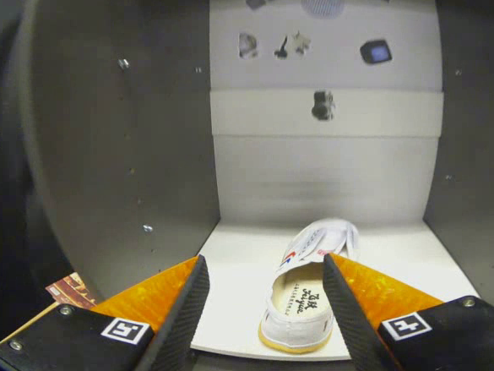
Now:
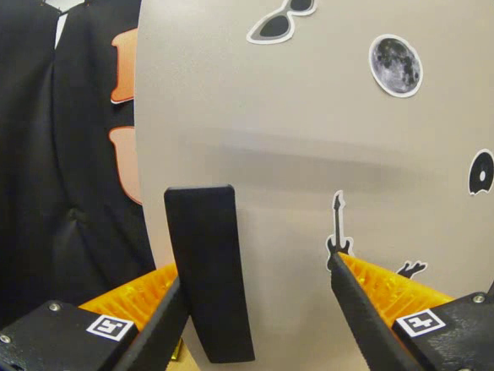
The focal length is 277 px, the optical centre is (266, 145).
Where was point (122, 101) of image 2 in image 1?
hidden
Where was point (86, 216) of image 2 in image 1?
hidden
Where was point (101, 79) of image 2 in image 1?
hidden
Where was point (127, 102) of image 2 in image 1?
hidden
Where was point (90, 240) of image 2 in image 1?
hidden
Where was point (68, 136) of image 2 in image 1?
hidden
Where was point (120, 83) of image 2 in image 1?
hidden
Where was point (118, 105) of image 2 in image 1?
hidden
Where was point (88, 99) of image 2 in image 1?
hidden
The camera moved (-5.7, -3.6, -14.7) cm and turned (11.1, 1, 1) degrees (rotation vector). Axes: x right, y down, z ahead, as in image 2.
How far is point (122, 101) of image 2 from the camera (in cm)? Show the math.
In image 1: hidden, so can't triangulate
Depth by eye ≈ 79.5 cm
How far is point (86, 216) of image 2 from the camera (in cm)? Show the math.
In image 1: hidden, so can't triangulate
Depth by eye ≈ 79.9 cm
